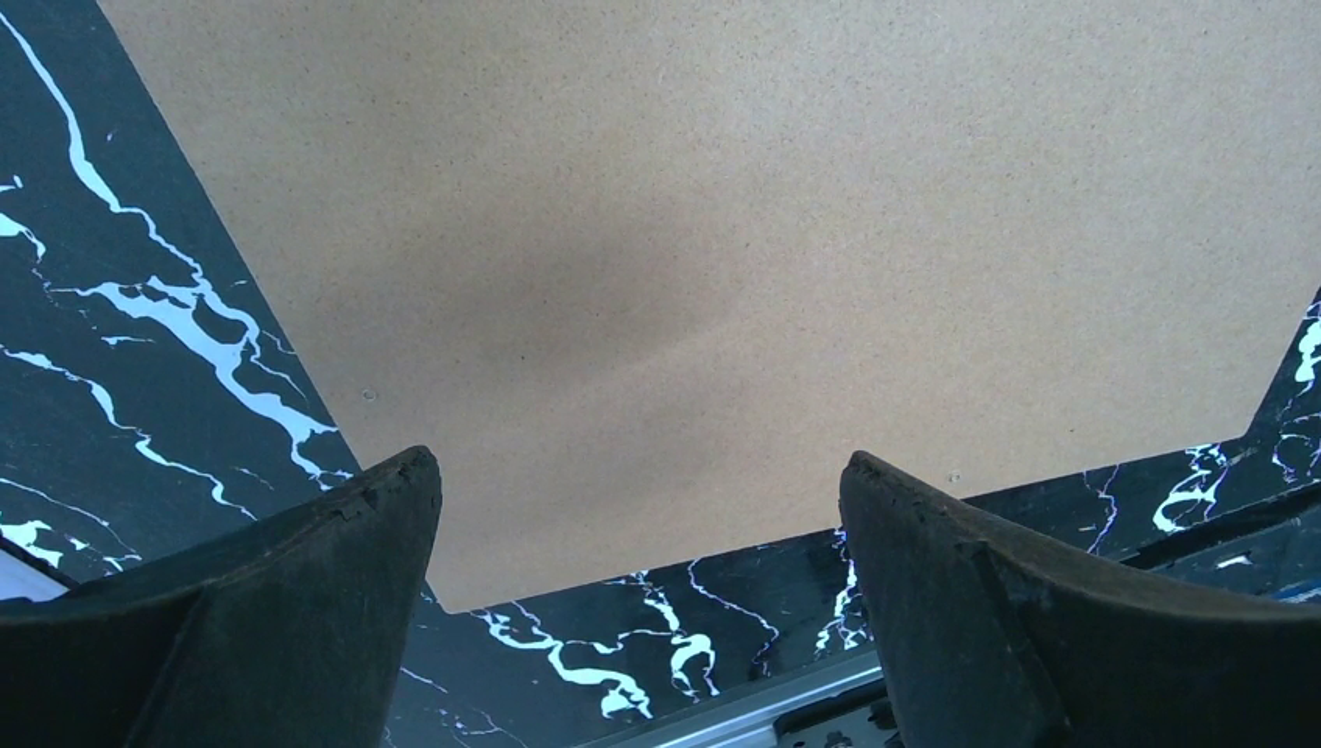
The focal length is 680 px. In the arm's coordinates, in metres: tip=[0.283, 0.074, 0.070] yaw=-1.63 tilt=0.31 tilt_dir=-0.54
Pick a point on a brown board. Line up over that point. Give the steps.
Brown board: at (672, 248)
Going straight down, the gripper lands at: (612, 339)
Gap right in the image ≈ 0.016 m
Gap up in the image ≈ 0.027 m
Image right, in the arm's axes = (cos(yaw), sin(yaw)) = (cos(-1.63), sin(-1.63)) = (-0.059, -0.998)
Image up, in the arm's axes = (-sin(yaw), cos(yaw)) = (0.998, -0.059)
Move = gap right * image right + gap up * image up = 0.016 * (-0.059, -0.998) + 0.027 * (0.998, -0.059) = (0.026, -0.018) m
Goal = tip + move = (0.283, 0.074) + (0.026, -0.018) = (0.309, 0.056) m
Distance to move = sqrt(0.026^2 + (-0.018)^2) = 0.032 m
Lined up to begin with (within 0.02 m)? 0.032 >= 0.02, so no
